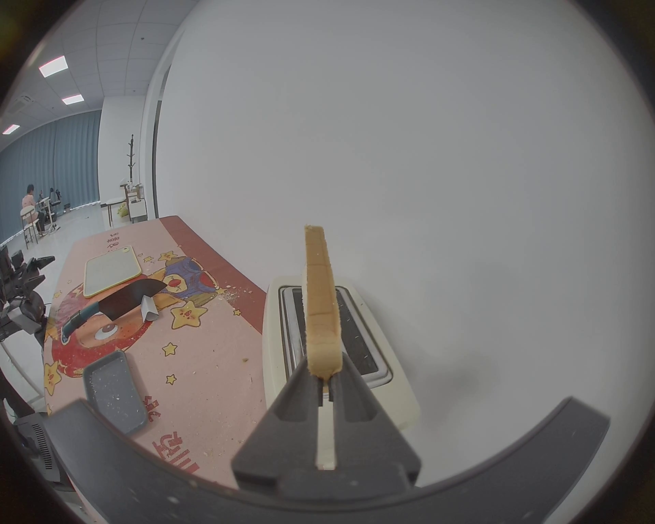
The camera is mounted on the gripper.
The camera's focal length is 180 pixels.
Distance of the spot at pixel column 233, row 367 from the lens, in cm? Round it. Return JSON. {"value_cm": 26}
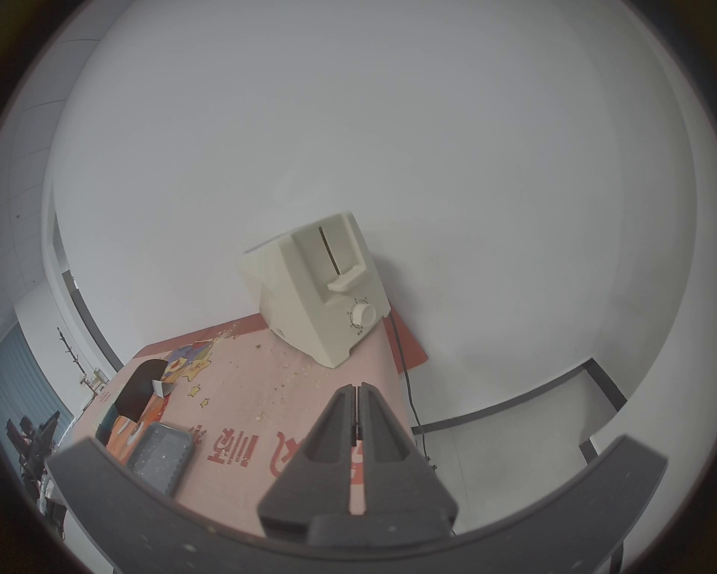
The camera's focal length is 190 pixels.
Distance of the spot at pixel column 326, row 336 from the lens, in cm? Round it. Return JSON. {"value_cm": 21}
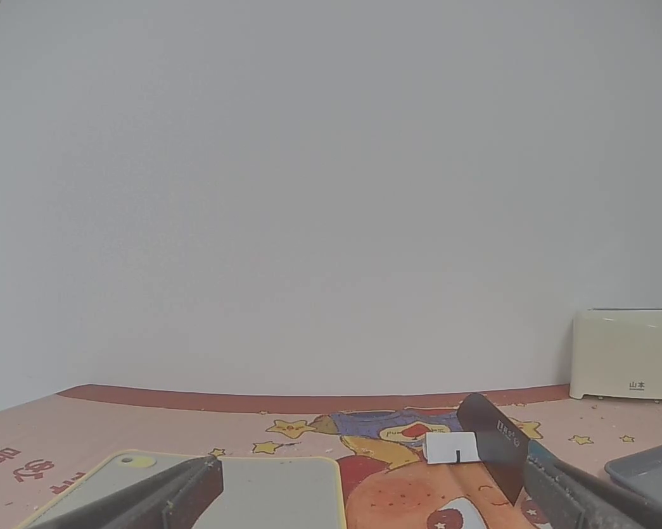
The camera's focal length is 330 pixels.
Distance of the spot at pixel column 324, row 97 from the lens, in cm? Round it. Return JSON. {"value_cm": 64}
